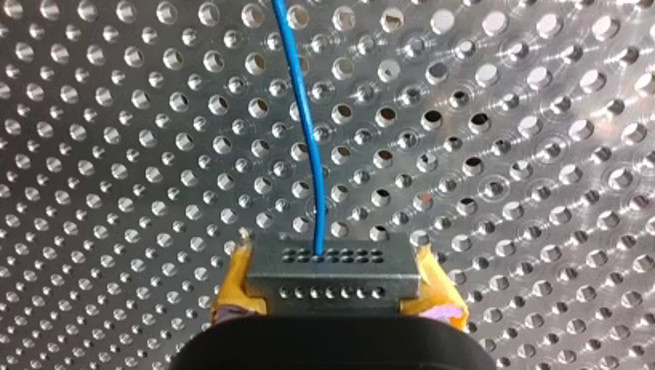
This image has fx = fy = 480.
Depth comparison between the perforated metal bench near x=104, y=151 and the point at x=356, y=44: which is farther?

The perforated metal bench near x=104, y=151.

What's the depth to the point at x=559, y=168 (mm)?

210 millimeters.

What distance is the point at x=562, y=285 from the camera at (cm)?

23.3 centimeters.

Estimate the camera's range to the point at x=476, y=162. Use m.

0.218 meters.

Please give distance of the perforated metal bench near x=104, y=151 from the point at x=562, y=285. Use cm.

24.2 centimeters.

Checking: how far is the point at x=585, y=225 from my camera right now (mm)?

218 millimeters.

